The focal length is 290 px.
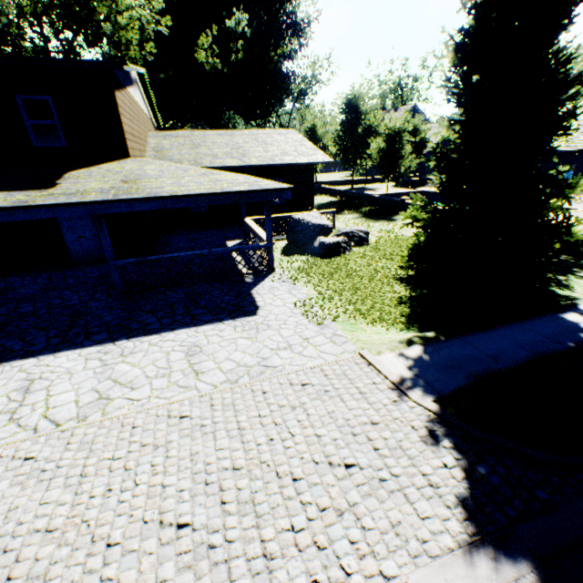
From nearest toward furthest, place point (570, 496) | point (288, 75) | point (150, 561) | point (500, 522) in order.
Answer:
point (150, 561), point (500, 522), point (570, 496), point (288, 75)

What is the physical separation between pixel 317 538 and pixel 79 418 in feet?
13.8

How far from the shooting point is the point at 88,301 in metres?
8.95

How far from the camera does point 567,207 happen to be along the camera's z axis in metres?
19.7

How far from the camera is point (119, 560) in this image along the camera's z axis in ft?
9.94

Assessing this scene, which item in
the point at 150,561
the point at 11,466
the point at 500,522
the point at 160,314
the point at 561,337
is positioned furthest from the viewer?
the point at 160,314

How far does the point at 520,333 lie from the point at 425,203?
4.70 m

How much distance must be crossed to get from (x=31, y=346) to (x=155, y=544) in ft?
20.0

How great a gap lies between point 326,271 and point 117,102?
33.0 ft

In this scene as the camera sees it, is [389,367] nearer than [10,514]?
No

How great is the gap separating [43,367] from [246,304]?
15.4 ft

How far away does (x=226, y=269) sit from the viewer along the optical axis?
10195 millimetres

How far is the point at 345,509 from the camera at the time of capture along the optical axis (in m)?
3.42

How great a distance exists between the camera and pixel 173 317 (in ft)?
25.8

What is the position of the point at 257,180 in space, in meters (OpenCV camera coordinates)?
(-1.12, -3.62, 9.53)

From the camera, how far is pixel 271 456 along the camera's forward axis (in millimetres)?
4027

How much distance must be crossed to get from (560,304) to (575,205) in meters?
19.5

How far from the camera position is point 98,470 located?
3.96 meters

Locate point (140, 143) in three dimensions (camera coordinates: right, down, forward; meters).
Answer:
(-7.85, -7.71, 15.19)

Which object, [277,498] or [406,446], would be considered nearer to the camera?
[277,498]

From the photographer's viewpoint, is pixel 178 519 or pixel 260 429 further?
pixel 260 429

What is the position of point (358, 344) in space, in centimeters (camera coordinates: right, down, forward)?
(148, 118, 644)

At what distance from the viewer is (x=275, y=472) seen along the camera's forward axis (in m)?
3.82
